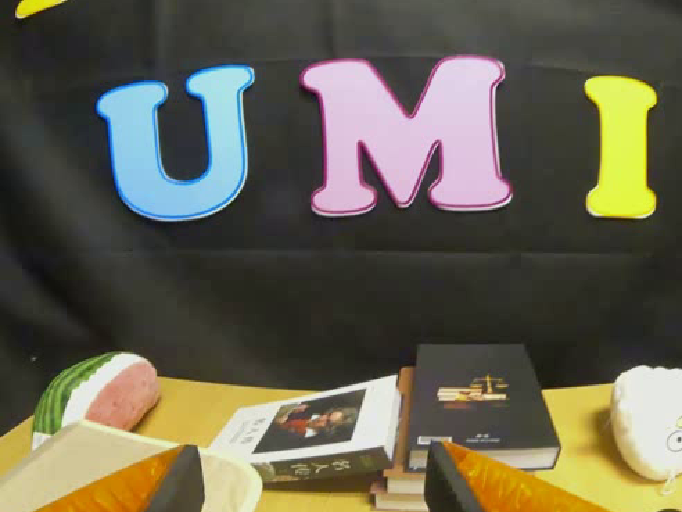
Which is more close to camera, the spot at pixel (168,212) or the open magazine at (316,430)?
The open magazine at (316,430).
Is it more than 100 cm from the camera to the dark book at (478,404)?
No.
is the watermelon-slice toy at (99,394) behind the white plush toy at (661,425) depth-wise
Yes.
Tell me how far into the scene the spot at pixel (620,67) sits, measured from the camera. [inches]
Around 28.3 in.
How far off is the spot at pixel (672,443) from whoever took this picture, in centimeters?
Around 41.0 cm.
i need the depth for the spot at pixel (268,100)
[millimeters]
Around 801 mm.
